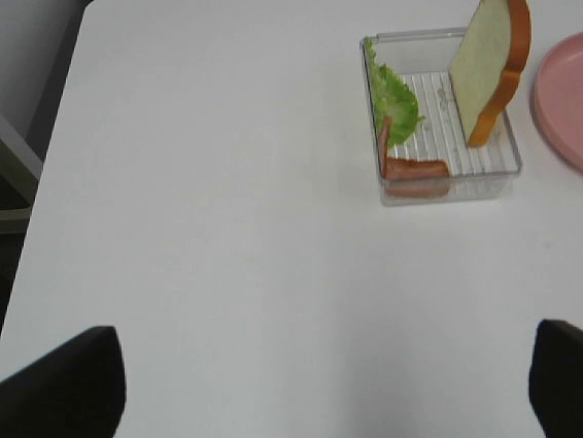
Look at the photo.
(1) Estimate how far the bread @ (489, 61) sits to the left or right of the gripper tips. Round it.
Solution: 16 centimetres right
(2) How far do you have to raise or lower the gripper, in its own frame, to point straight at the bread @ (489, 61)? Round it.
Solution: 5 centimetres up
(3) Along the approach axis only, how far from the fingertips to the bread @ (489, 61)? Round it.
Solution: 40 centimetres
